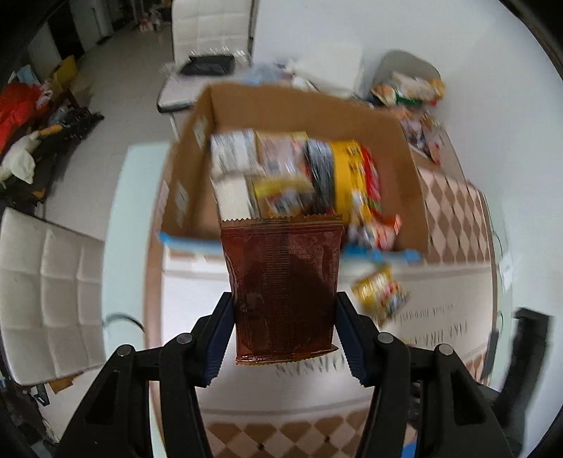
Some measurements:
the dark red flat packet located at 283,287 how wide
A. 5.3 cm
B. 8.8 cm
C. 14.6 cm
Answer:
A. 5.3 cm
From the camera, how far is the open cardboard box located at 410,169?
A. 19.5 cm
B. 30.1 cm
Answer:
B. 30.1 cm
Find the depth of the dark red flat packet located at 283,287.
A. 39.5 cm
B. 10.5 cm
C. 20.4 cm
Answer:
B. 10.5 cm
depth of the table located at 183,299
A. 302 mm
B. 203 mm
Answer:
A. 302 mm
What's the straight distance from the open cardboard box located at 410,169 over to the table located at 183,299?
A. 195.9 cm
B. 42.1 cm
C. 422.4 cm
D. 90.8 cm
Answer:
B. 42.1 cm
